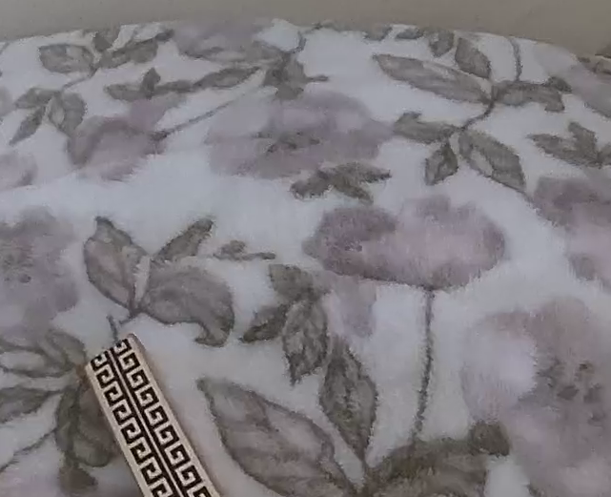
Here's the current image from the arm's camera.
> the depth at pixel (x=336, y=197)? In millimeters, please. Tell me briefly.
It's roughly 228 mm from the lens.
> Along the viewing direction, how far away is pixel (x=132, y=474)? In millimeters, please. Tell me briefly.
Approximately 167 mm.
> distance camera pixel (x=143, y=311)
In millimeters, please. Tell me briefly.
It's about 202 mm away.
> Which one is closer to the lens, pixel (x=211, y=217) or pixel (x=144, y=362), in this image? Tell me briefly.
It looks like pixel (x=144, y=362) is nearer.
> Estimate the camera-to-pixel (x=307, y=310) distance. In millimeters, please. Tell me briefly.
Approximately 192 mm.
